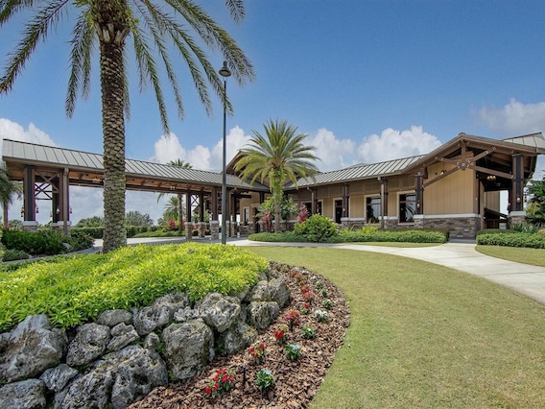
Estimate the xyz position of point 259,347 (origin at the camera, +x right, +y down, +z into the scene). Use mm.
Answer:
(-146, 1659, 3371)

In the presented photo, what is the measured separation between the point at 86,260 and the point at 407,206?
19743 mm

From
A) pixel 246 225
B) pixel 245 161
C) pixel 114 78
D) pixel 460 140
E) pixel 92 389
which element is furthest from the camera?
pixel 246 225

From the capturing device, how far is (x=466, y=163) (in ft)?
50.2

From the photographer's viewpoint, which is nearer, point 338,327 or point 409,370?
point 409,370

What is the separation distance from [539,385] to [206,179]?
21445mm

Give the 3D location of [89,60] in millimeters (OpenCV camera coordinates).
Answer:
(-6107, -4837, 9884)

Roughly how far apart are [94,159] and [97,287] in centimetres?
1636

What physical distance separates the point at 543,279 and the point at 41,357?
29.1ft

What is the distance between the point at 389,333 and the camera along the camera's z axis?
12.9ft

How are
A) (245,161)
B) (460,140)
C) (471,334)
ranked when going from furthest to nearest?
1. (245,161)
2. (460,140)
3. (471,334)

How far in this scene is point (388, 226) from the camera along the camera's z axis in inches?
814

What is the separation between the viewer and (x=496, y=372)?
3.01 meters

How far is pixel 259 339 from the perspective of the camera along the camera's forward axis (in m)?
3.81

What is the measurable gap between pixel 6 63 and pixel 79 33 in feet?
7.06

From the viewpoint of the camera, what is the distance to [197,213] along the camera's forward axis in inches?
1199

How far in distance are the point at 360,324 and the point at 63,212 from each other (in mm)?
17116

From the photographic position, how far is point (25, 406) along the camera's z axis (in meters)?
2.62

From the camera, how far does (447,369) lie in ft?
10.2

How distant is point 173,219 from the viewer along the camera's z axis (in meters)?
36.3

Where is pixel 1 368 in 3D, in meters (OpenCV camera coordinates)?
(-2.55, 1.54, 2.80)

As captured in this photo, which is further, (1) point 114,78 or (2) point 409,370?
(1) point 114,78

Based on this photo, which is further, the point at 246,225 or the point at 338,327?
the point at 246,225
